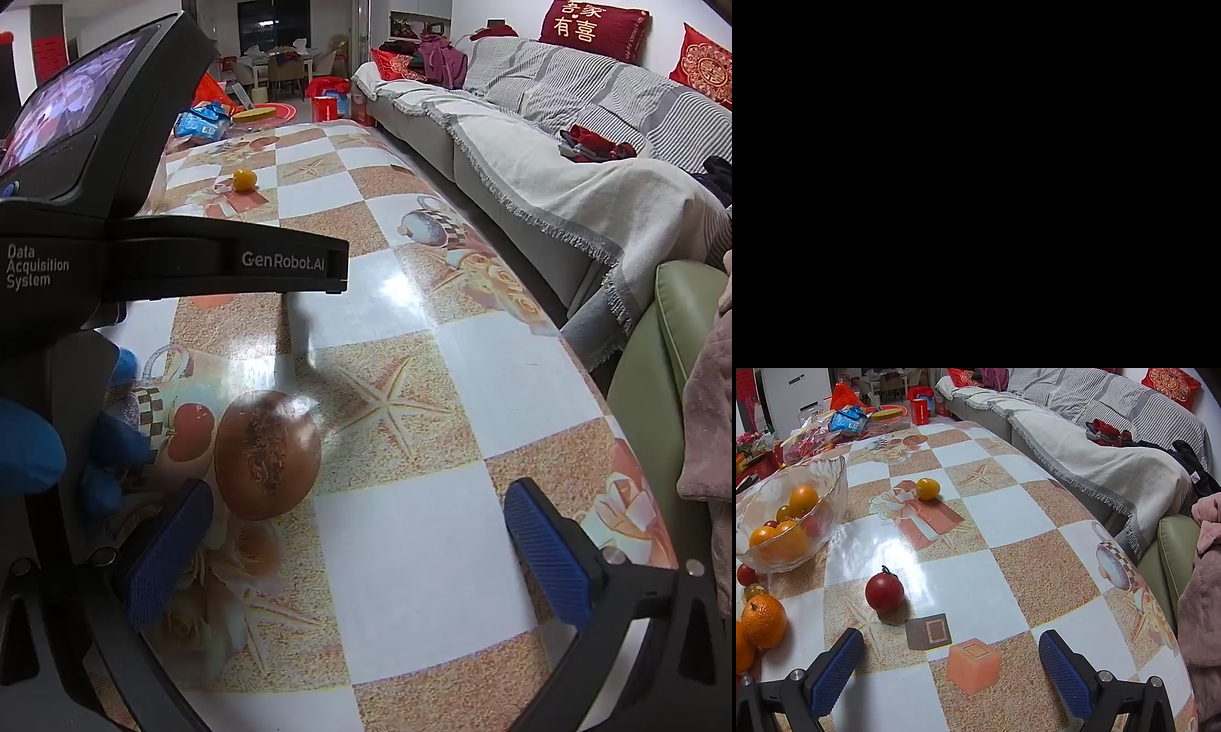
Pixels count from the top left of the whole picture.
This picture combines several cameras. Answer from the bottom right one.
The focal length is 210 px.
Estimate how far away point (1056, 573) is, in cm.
13.2
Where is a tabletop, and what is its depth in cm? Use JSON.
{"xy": [1016, 514], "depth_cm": 16.8}
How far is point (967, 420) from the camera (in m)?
1.627
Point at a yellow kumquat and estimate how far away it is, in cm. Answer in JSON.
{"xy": [928, 489], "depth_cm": 17.8}
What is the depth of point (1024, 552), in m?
0.145
